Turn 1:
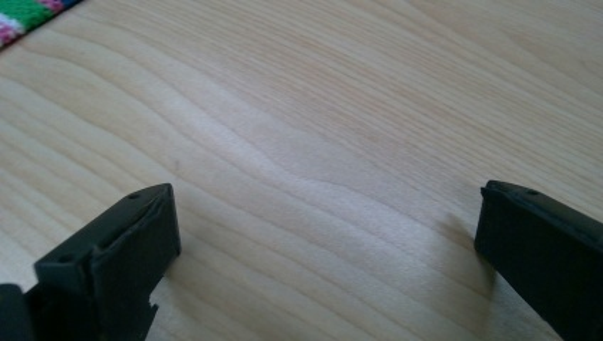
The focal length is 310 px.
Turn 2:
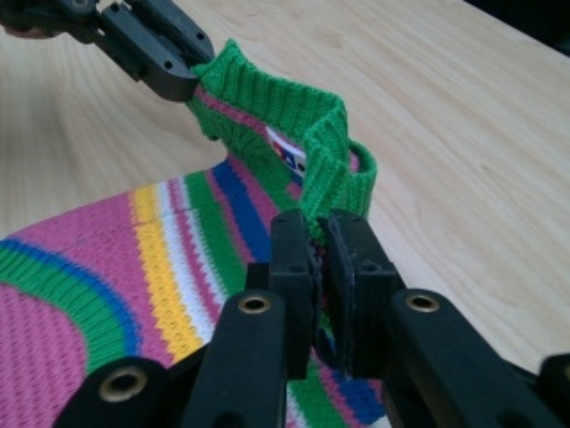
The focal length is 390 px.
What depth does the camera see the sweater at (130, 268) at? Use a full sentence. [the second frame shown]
The distance from the camera to the sweater at (130, 268) comes out to 19.8cm.
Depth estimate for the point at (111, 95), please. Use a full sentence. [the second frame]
In camera coordinates, the point at (111, 95) has a depth of 29.7cm.
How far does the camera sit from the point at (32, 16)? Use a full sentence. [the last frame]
The distance from the camera to the point at (32, 16) comes out to 15.5cm.
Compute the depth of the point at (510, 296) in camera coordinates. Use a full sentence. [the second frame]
The point at (510, 296) has a depth from the camera of 19.9cm.
